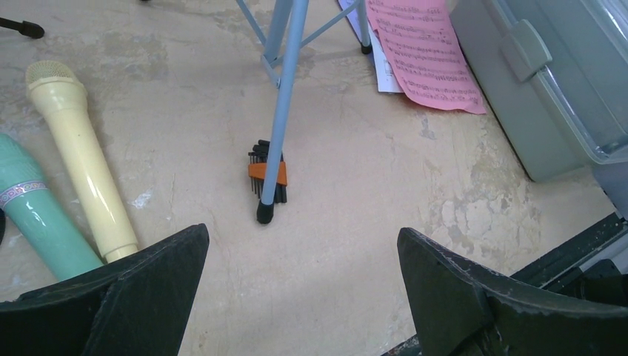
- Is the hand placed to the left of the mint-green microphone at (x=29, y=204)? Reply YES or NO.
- NO
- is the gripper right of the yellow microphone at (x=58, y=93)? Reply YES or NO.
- YES
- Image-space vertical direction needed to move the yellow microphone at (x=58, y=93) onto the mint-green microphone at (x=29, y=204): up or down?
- Down
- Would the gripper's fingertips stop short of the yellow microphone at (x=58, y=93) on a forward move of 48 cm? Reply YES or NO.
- NO
